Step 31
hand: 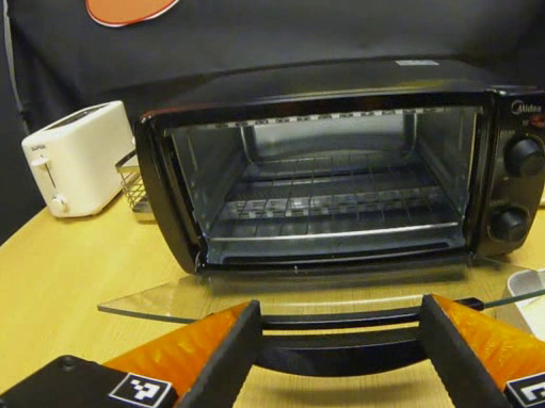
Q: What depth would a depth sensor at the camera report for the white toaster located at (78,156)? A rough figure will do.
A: 44 cm
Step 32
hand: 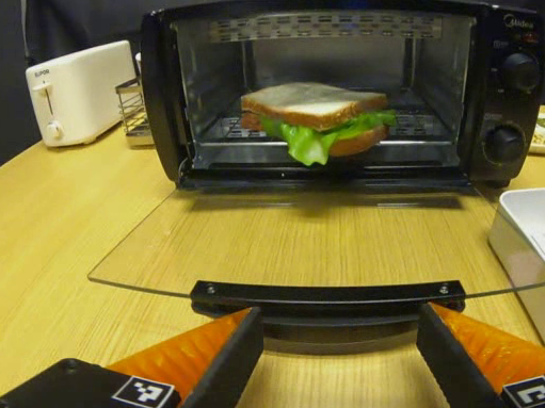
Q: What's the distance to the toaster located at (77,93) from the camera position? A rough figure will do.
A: 42 cm
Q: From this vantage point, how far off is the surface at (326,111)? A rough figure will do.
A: 24 cm
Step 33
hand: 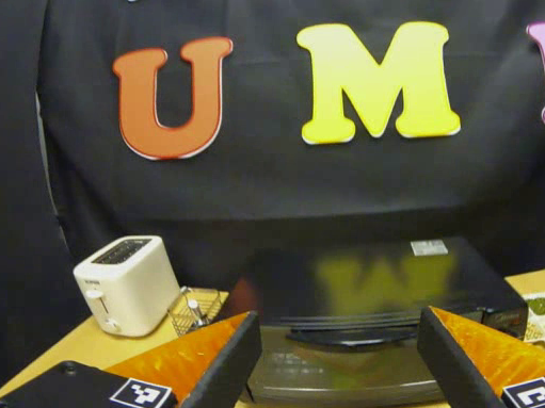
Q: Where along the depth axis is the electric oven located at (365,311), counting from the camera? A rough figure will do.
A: 29 cm
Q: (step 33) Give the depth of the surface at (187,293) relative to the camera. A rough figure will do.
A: 72 cm
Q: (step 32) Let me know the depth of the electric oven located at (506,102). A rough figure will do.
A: 21 cm
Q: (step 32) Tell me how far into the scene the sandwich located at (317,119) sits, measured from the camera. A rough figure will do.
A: 24 cm
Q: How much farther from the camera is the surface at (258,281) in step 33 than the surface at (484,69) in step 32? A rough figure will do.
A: 20 cm
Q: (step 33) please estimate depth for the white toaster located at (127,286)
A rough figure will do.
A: 52 cm
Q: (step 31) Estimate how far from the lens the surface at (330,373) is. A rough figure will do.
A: 14 cm
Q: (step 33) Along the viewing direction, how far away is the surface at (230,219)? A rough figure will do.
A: 71 cm
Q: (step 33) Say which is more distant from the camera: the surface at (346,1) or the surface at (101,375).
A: the surface at (346,1)
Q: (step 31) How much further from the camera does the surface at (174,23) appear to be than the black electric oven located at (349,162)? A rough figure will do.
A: 12 cm
